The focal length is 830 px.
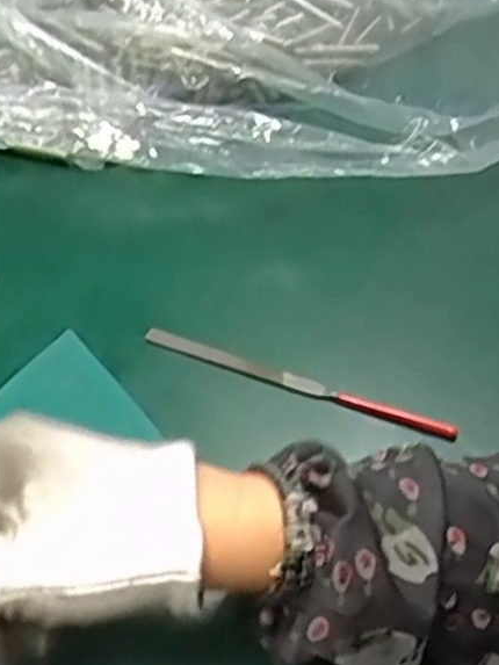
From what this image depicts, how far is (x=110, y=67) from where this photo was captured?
1.590ft

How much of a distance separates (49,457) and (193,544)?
0.05 meters

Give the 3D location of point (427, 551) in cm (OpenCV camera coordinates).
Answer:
(5.6, 6.9, 25.4)

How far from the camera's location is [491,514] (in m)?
0.27

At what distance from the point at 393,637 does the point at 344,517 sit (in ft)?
0.13

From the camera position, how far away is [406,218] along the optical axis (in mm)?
460

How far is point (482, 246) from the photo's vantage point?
469 millimetres

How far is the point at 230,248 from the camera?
1.518 ft

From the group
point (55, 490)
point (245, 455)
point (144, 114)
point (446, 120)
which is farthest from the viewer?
point (446, 120)

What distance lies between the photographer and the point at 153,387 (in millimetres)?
395

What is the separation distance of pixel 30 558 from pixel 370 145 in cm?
33.6

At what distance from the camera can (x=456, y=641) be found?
0.912ft

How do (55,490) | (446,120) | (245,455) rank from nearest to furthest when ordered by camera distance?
(55,490) < (245,455) < (446,120)

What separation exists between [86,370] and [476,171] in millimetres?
243

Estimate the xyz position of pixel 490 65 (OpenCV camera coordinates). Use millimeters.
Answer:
(160, -177, 552)

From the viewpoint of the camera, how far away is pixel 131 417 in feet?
1.25

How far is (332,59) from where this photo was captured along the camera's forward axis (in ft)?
1.71

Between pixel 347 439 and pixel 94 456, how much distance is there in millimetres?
170

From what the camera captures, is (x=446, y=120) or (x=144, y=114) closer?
(x=144, y=114)

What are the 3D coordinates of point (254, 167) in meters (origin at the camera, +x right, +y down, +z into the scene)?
(0.003, -0.087, 0.448)

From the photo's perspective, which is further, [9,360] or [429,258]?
[429,258]

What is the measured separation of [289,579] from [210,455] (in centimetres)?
13.5

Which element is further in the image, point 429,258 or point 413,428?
point 429,258
